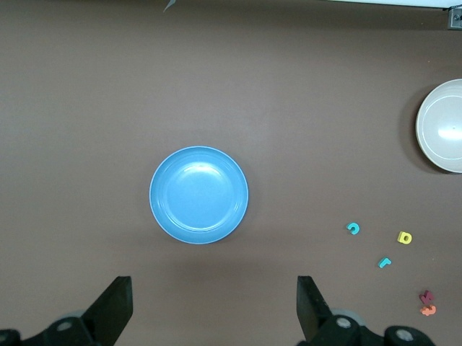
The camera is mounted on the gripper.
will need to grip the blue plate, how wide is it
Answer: 7.7 in
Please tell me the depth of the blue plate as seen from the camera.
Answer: 22.7 in
